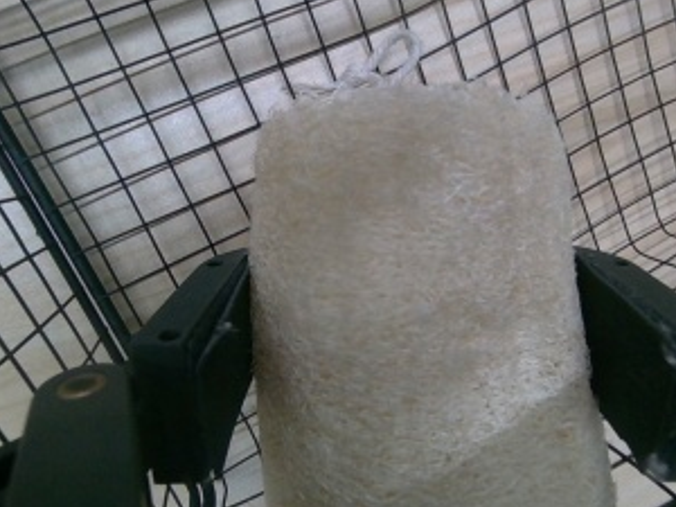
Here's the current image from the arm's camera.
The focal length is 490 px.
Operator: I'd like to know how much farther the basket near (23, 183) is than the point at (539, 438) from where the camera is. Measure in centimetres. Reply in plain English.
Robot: Around 5.1 cm deeper.
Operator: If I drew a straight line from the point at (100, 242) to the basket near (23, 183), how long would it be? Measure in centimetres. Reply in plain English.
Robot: Close to 2.3 cm.
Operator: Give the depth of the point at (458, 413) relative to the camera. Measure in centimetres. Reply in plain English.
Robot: Roughly 7.3 cm.
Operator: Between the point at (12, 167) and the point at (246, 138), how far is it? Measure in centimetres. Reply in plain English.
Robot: approx 5.8 cm
